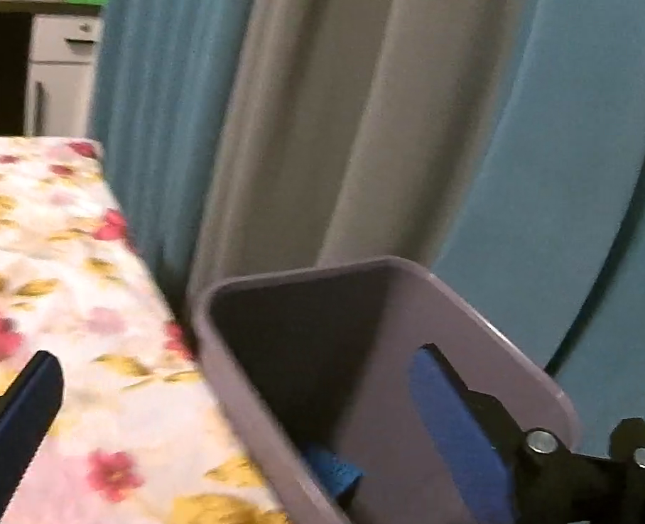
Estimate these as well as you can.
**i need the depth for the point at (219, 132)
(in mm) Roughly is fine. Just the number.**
503

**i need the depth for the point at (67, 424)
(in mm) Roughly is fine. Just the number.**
190

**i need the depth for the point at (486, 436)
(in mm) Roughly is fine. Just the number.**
81

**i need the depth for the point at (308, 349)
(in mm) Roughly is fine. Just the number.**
371

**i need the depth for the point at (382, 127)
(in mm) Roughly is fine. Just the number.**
365

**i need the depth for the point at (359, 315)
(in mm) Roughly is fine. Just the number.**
394

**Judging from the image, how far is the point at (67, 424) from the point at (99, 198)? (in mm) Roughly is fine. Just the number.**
271

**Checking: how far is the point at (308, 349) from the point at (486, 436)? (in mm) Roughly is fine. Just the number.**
297

